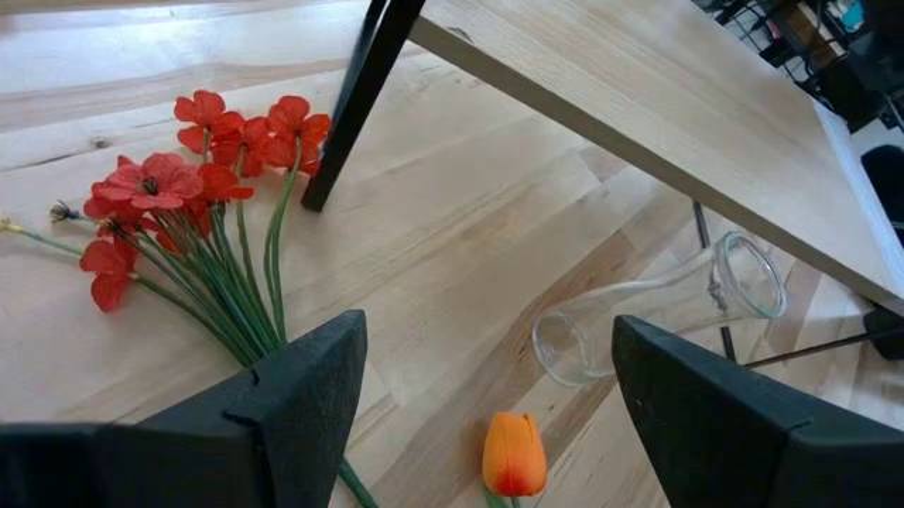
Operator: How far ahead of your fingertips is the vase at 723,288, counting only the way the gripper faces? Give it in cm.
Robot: 11.9 cm
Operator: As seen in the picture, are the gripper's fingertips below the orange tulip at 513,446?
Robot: No
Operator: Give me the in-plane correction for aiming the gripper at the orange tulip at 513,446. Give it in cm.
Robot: Right: 2.1 cm, then down: 12.8 cm
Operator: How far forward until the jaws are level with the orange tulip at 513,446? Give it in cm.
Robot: 10.4 cm
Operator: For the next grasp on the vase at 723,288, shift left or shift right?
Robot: Right
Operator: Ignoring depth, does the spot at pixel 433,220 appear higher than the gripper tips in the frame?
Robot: Yes
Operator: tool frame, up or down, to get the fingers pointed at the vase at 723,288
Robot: Down
